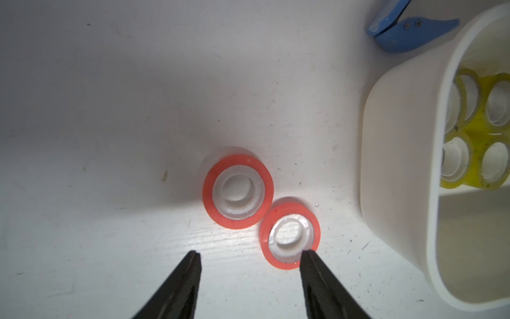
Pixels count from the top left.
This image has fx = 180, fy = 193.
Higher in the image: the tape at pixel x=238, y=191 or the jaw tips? the tape at pixel x=238, y=191
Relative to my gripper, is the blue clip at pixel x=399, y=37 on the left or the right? right
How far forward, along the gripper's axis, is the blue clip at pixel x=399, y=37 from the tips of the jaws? about 9.6 centimeters
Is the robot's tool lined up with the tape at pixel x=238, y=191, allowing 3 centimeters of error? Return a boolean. true
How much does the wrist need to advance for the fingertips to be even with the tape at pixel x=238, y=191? about 5.2 centimeters
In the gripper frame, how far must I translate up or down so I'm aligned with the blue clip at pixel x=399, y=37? up: 10.3 centimeters
